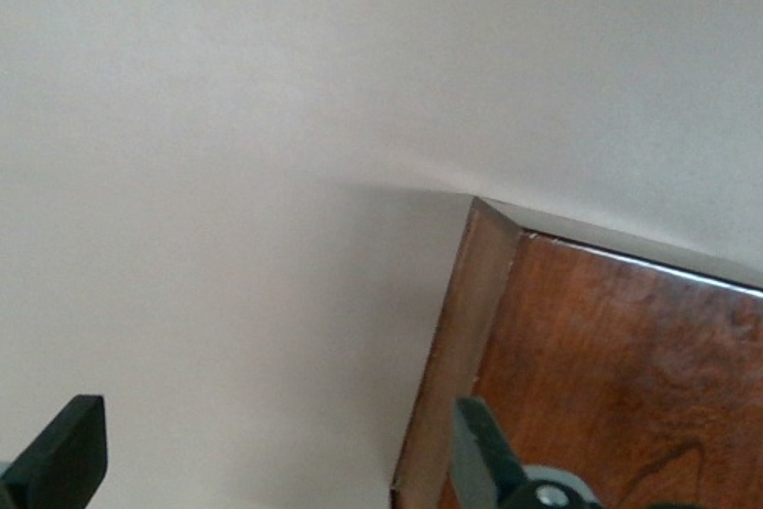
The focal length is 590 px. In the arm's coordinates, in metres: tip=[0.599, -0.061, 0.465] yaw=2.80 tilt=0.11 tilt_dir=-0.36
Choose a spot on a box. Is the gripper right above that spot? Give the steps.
Box: pixel (613, 397)
Where the gripper would land: (354, 225)
Offset right in the image: about 0.190 m
Offset up in the image: about -0.097 m
Image right, in the arm's axes = (cos(yaw), sin(yaw)) = (cos(2.80), sin(2.80)) = (-0.942, 0.335)
Image up, in the arm's axes = (-sin(yaw), cos(yaw)) = (-0.335, -0.942)
Move = offset right * image right + offset up * image up = 0.190 * (-0.942, 0.335) + (-0.097) * (-0.335, -0.942) = (-0.146, 0.155) m
New position = tip + move = (0.599, -0.061) + (-0.146, 0.155) = (0.453, 0.094) m
Length of the move = sqrt((-0.146)^2 + 0.155^2) = 0.213 m
Lined up (within 0.02 m)? 0.213 >= 0.02, so no
